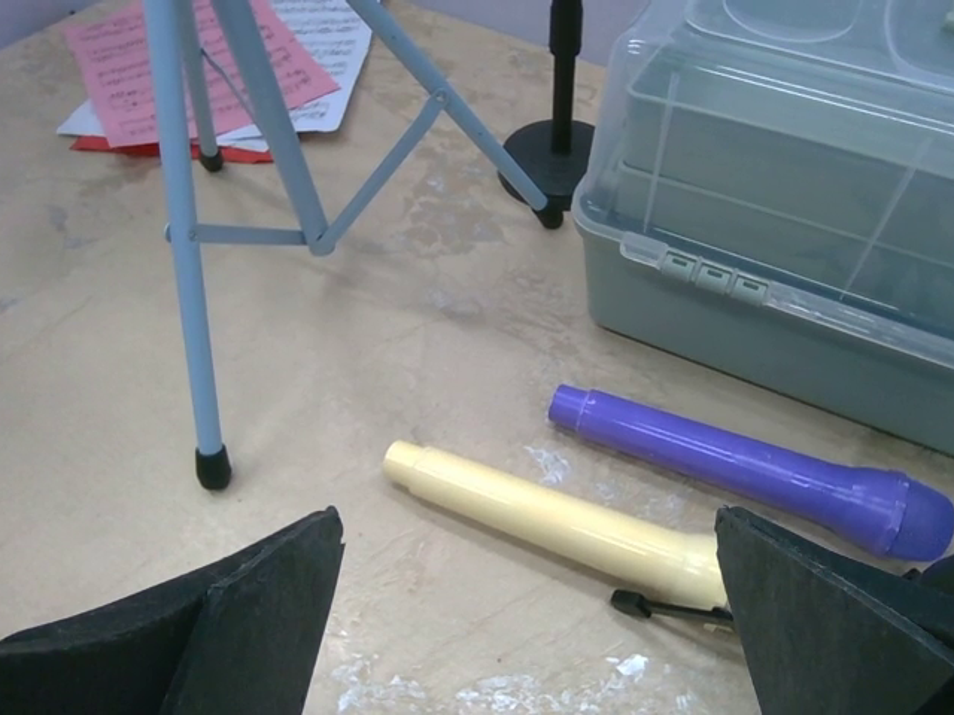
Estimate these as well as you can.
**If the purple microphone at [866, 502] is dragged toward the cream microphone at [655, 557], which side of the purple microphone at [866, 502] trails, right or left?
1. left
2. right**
2

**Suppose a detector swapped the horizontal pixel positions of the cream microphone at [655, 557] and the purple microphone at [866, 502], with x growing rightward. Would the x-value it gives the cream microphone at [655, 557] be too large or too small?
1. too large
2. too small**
1

